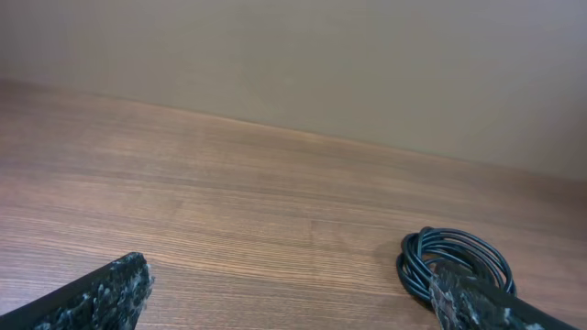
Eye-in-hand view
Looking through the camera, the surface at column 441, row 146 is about 66.3 cm away.
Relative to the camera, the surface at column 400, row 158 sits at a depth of 61.6 cm.
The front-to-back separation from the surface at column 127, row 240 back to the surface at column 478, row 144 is 36.3 cm.
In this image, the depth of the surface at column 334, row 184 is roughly 47.5 cm.
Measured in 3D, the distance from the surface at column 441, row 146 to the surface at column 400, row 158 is 12.2 cm.
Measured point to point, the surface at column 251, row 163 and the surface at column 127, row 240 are 22.0 cm apart.
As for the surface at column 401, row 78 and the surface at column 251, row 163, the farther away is the surface at column 401, row 78.
